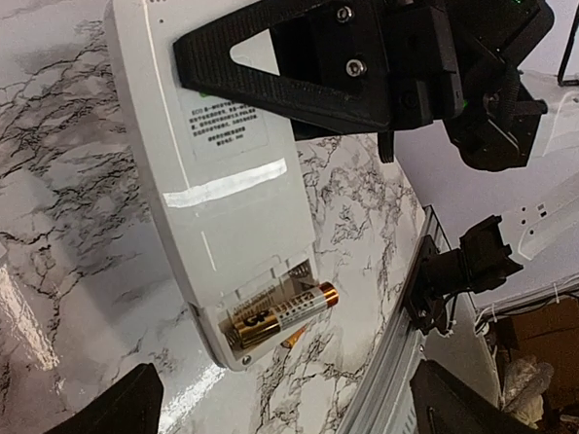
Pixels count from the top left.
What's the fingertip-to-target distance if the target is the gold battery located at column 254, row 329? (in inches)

1.0 in.

